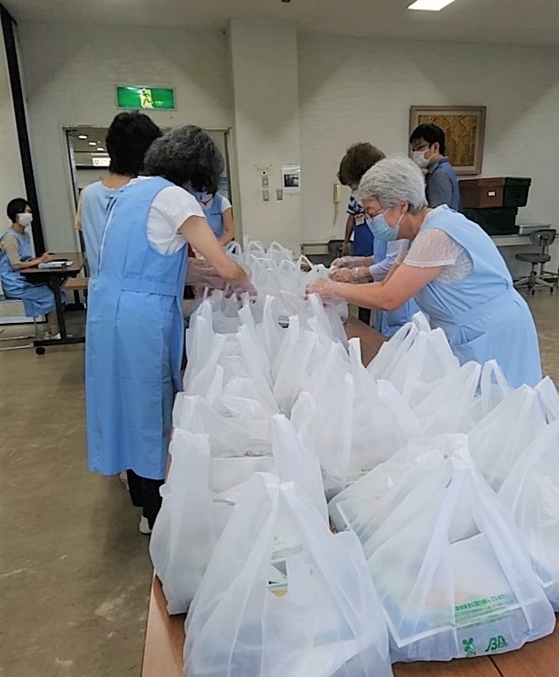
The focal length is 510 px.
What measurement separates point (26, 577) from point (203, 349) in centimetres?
127

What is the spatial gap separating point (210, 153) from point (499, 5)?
4.77 metres

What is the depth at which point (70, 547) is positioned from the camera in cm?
207

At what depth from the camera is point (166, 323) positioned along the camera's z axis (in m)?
1.62

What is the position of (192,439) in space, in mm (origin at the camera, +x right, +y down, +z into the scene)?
(-125, 146, 736)

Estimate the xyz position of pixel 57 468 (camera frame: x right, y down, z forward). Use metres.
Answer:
(-1.16, 0.68, 2.67)

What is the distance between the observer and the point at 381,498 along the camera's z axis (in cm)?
75

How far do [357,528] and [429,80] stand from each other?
21.2 ft

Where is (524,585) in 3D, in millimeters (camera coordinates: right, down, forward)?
(305, 306, 634)

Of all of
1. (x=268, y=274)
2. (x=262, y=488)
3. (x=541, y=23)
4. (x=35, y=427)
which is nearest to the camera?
(x=262, y=488)

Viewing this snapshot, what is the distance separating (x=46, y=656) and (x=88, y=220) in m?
1.65

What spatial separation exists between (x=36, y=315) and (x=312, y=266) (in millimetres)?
3362

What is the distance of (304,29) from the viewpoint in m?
5.34

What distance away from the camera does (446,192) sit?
130 inches

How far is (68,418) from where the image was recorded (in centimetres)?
326

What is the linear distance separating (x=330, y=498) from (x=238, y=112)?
5.06m

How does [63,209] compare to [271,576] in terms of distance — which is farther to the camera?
[63,209]

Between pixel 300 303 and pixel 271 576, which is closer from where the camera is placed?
pixel 271 576

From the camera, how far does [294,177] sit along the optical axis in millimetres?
5461

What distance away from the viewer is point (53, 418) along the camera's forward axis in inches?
128

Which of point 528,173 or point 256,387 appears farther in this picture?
point 528,173

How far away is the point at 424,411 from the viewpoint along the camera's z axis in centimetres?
99

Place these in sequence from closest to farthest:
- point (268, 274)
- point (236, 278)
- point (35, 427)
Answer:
1. point (236, 278)
2. point (268, 274)
3. point (35, 427)
